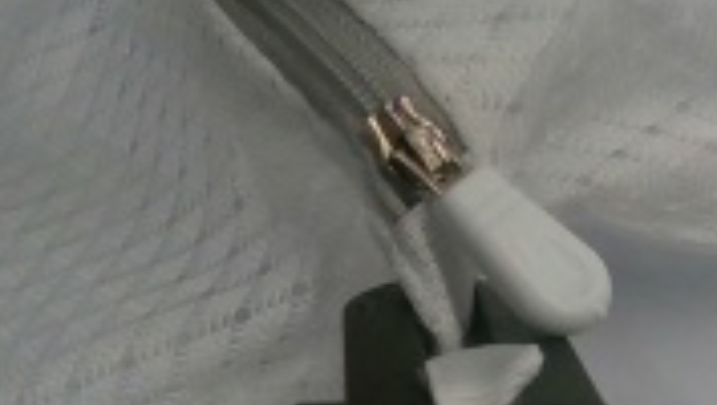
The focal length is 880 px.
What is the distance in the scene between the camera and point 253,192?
14.8 cm

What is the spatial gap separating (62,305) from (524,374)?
0.269 feet

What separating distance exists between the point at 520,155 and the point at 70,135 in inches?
3.29

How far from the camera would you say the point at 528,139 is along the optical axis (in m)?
0.125

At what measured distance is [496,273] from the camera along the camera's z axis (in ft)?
0.301

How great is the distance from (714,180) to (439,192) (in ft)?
0.216

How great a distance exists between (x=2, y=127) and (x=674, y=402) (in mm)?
130

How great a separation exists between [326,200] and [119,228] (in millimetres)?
37

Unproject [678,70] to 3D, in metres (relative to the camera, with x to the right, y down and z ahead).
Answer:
(0.051, -0.021, 0.143)

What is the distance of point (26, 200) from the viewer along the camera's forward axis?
5.99 inches

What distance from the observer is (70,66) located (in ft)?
0.551

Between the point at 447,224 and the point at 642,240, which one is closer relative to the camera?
the point at 447,224

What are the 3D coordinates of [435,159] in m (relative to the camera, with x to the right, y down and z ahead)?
(0.008, -0.004, 0.097)

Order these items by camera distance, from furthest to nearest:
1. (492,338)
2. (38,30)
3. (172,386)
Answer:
(38,30), (172,386), (492,338)

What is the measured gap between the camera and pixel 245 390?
0.423ft

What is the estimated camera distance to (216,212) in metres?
0.148

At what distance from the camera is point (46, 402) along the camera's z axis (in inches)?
4.92

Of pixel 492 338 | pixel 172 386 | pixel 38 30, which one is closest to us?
pixel 492 338

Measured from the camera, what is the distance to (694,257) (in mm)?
161

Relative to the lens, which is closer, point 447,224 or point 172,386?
point 447,224

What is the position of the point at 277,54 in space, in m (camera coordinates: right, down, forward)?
(-0.011, -0.020, 0.125)

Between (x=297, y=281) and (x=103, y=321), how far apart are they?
0.031 metres
